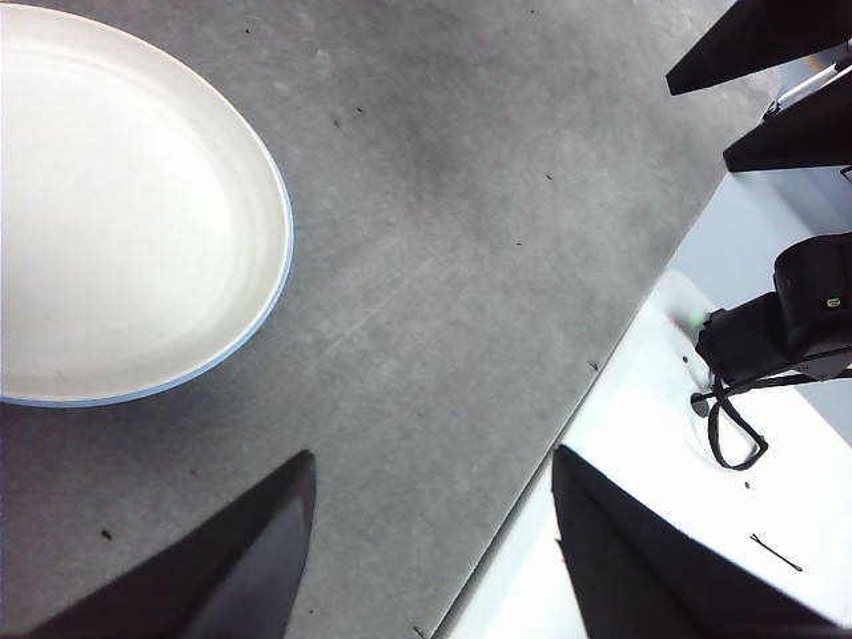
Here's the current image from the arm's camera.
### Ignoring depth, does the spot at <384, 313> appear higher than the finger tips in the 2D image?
yes

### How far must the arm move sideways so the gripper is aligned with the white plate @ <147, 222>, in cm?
left 14.9 cm

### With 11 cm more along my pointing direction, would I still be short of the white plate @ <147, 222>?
yes

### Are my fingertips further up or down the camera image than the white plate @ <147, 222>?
down

